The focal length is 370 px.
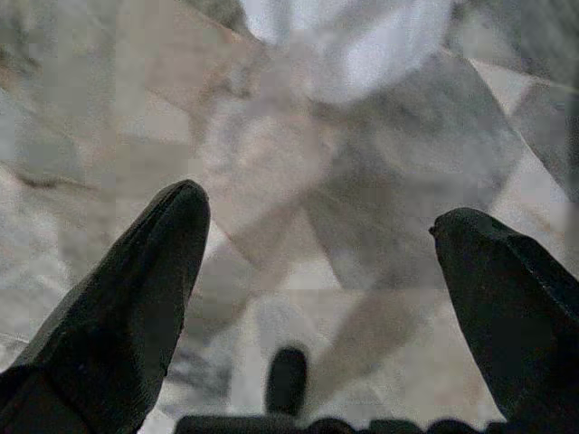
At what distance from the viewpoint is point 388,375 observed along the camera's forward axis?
67.1cm

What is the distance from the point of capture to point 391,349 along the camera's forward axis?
67.7 centimetres

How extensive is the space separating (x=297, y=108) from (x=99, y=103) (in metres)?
0.437

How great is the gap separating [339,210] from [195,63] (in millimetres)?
445

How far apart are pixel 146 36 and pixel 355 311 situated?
747 mm

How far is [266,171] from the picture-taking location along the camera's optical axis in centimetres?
73.6

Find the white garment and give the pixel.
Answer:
(348,41)

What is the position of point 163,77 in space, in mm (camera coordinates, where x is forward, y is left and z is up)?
(800, 277, 296)

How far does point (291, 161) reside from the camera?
0.738 meters

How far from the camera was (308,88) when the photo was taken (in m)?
0.767

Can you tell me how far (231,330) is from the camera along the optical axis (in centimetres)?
68.5

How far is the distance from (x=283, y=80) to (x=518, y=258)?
2.499ft

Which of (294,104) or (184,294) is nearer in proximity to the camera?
(184,294)

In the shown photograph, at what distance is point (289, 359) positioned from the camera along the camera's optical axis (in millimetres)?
672

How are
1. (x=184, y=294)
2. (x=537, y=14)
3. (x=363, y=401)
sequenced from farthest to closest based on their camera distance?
(x=537, y=14) > (x=363, y=401) > (x=184, y=294)

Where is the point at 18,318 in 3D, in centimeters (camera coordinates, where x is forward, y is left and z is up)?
(70.5, 52.2, -20.2)

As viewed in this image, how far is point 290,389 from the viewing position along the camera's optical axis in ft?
2.143

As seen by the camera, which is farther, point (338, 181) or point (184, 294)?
point (338, 181)
